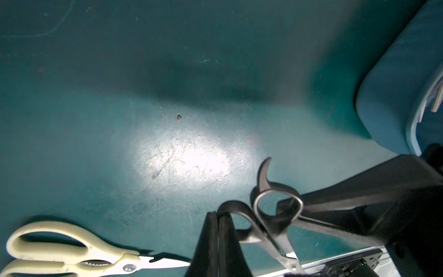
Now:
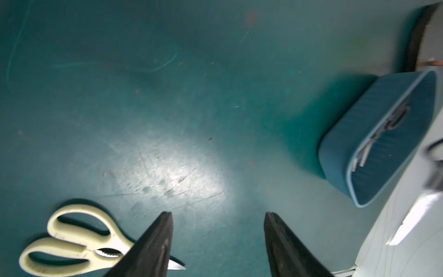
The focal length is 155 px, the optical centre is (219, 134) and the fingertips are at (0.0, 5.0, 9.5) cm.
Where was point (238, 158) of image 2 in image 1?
[229, 135]
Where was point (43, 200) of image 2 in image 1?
out of view
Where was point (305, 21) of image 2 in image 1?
out of view
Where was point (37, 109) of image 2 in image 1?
out of view
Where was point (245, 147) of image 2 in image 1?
[236, 117]
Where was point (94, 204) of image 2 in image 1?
[57, 219]
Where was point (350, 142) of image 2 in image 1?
[415, 78]
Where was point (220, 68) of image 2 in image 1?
out of view
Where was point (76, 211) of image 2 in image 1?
[33, 231]
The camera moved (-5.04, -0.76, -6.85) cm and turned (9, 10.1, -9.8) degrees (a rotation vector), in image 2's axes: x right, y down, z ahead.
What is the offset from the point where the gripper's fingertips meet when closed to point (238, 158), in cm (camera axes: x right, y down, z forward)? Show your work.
In image 1: (229, 135)
Lens distortion: small
Corrected for the turn = (229, 135) rotated by (-9, -10.1, 9.8) degrees = (199, 159)
Disparity in x = 199 - 238 = -39 px
Pixels from centre = 199 - 219 = -20 px
Depth = (focal length * move right - pixels from centre * move ahead) / disparity = (155 * (-5.04) - (-20) * (-6.85)) / (-39) = (-781.2 - 137) / (-39) = -918.2 / (-39) = 23.5 cm
Right of the camera: about 2.9 cm
Down from the camera: about 3.4 cm
From the fingertips = (right, down, depth) - fingertips = (2.9, 3.4, 23.5) - (0.0, 5.0, 9.5) = (2.9, -1.6, 14.0) cm
Would closing now pinch that exact spot? no
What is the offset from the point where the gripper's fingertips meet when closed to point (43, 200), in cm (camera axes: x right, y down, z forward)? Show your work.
In image 1: out of view, so can't triangulate
Estimated depth: about 15.7 cm
Right of the camera: about -17.8 cm
Down from the camera: about 6.3 cm
From the fingertips = (right, down, depth) - fingertips = (-17.8, 6.3, 15.7) - (0.0, 5.0, 9.5) = (-17.8, 1.3, 6.2) cm
Would closing now pinch that exact spot? no
